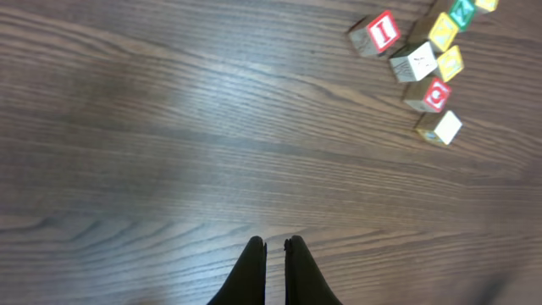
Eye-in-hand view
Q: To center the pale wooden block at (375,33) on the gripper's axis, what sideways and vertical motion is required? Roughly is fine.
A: Approximately 99 mm right and 60 mm up.
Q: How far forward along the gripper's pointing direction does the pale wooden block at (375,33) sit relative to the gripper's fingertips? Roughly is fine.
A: 215 mm or so.
